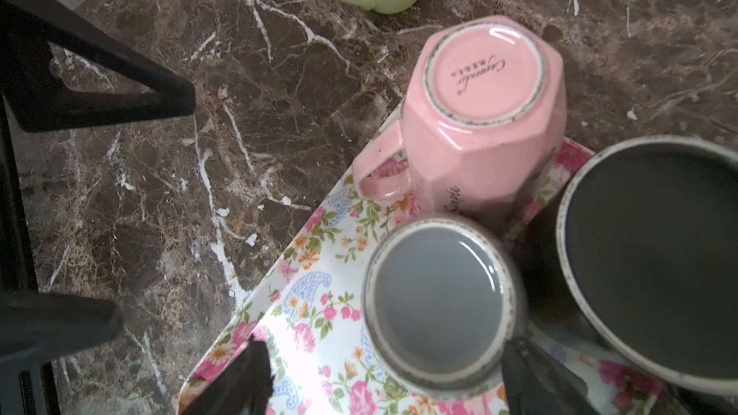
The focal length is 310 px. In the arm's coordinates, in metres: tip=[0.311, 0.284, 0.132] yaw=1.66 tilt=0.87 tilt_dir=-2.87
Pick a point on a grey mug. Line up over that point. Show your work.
Grey mug: pixel (440, 306)
Where the gripper would land: (394, 349)
Offset right in the picture ≈ 0.017 m
Offset up in the picture ≈ 0.013 m
Picture right, in the arm's axes = (cos(yaw), sin(yaw)) = (cos(1.66), sin(1.66)) = (-0.089, 0.996)
Picture up, in the arm's axes = (-sin(yaw), cos(yaw)) = (-0.996, -0.089)
Move = offset right · picture right + offset up · picture up = 0.017 · (-0.089, 0.996) + 0.013 · (-0.996, -0.089) = (-0.014, 0.016) m
Goal = tip + move = (0.311, 0.284) + (-0.014, 0.016) = (0.297, 0.300) m
Length of the move = √((-0.014)² + 0.016²) = 0.021 m
Already lined up (within 0.02 m)? 0.021 ≥ 0.02, so no
